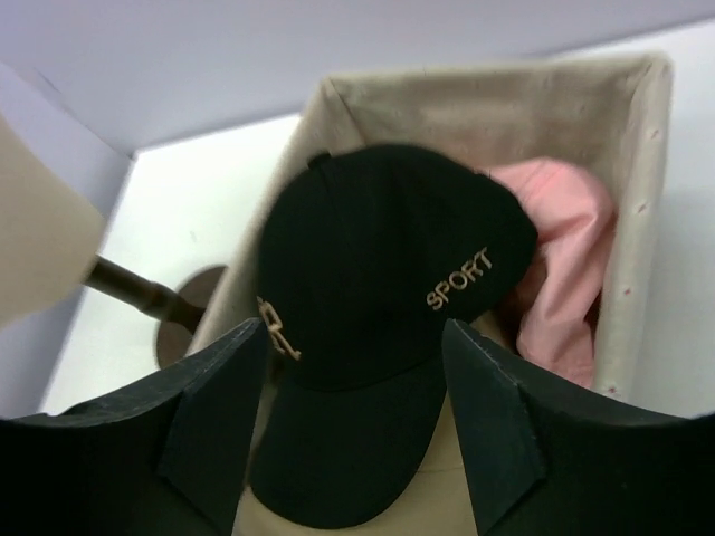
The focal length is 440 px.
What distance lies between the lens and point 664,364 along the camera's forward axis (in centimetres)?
34.0

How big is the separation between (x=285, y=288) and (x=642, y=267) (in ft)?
0.62

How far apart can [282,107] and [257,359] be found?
22.69 inches

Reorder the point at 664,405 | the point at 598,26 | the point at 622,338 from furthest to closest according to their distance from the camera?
the point at 598,26
the point at 664,405
the point at 622,338

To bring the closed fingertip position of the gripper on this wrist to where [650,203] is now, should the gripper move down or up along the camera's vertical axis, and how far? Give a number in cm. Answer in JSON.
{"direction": "up", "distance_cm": 5.1}

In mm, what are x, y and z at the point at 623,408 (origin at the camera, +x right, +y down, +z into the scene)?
(45, 24, 73)

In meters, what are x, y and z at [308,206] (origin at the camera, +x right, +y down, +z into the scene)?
(-0.028, -0.036, 0.265)

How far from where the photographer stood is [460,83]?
1.058 feet

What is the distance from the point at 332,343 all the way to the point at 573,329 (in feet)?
0.46

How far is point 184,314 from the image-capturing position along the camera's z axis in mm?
480

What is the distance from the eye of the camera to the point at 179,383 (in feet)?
0.29

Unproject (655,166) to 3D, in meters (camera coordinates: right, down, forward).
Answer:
(0.158, -0.052, 0.229)

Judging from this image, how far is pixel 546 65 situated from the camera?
285mm

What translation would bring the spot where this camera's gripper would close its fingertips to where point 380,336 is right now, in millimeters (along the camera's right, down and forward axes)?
(17, 22, 104)

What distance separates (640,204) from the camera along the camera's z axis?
0.22 m

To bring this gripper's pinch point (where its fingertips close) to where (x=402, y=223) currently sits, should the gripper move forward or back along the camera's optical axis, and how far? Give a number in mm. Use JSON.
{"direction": "forward", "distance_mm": 92}

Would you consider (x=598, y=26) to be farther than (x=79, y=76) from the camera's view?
No

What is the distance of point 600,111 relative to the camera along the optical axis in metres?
0.29

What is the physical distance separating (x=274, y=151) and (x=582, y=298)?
1.589 ft

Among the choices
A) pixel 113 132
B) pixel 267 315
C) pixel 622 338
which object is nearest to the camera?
pixel 622 338

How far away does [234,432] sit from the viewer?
4.42 inches

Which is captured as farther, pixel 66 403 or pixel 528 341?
pixel 66 403

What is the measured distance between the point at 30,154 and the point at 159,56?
0.35 meters

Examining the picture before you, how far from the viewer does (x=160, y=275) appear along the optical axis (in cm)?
61.3

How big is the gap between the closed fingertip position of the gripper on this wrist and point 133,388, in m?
0.07

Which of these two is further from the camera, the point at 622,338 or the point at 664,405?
the point at 664,405

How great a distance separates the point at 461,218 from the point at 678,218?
264 millimetres
